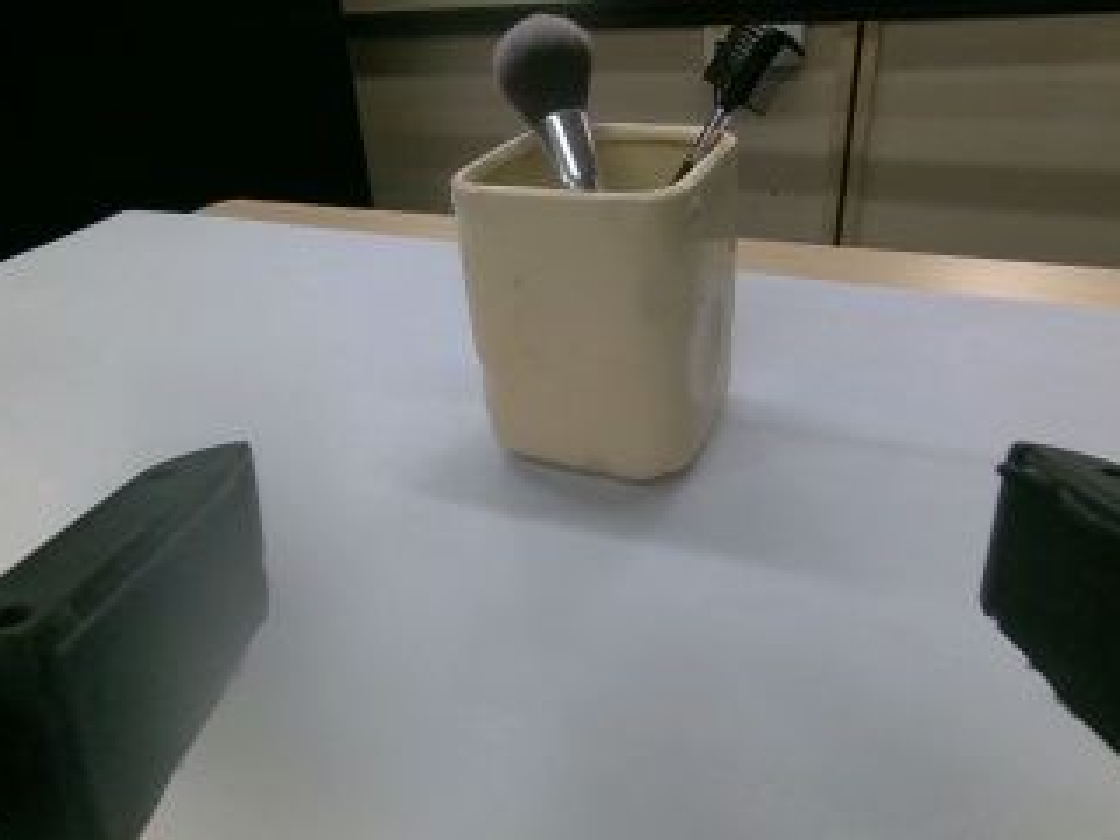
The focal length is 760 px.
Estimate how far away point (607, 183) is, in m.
0.295
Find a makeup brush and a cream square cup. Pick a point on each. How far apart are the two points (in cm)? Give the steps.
Makeup brush: at (544, 54), depth ≈ 27.1 cm
Cream square cup: at (600, 271), depth ≈ 22.9 cm
Offset across the image ≈ 8.8 cm
Depth offset = 27.1 − 22.9 = 4.2 cm
Distance = √(offset across the image² + depth offset²) = √(8.8² + 4.2²) = 9.8 cm
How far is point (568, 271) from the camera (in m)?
0.234
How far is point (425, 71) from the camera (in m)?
1.629
